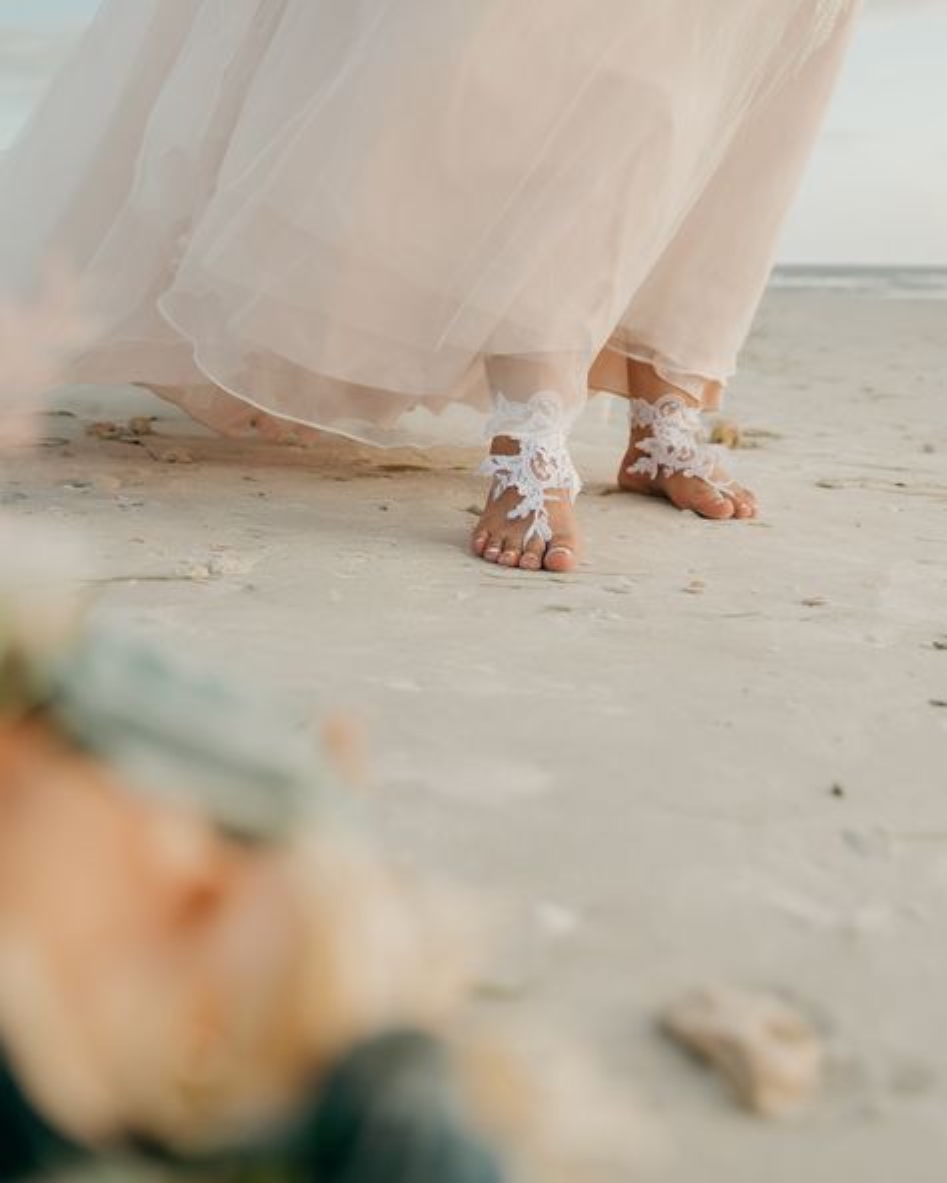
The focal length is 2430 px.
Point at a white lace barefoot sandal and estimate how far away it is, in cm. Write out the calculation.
Position in the image: (532, 460)
Edge pixels: (528, 400), (550, 552)
Size in the image = √((550 − 528)² + (552 − 400)²) = 154 px
Actual size ≈ 12.5 cm
Depth = focal length × actual size / size in the image = 2430 × 12.5 / 154 = 197.2 cm
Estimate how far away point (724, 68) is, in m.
1.97
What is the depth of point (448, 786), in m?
1.39
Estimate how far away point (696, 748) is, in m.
1.47
